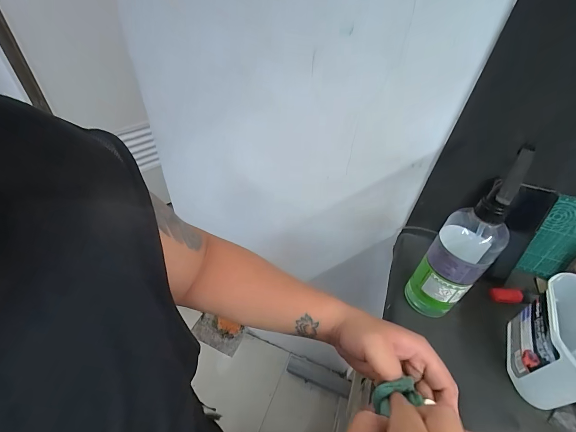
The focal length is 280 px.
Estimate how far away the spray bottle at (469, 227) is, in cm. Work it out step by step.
Edge pixels: (534, 154), (409, 305)
Real span ≈ 25.0 cm
Span in pixels = sqrt((534 - 409)^2 + (305 - 154)^2) = 196 px
Depth = focal length * real span / span in pixels = 280 * 25.0 / 196 = 35.7 cm
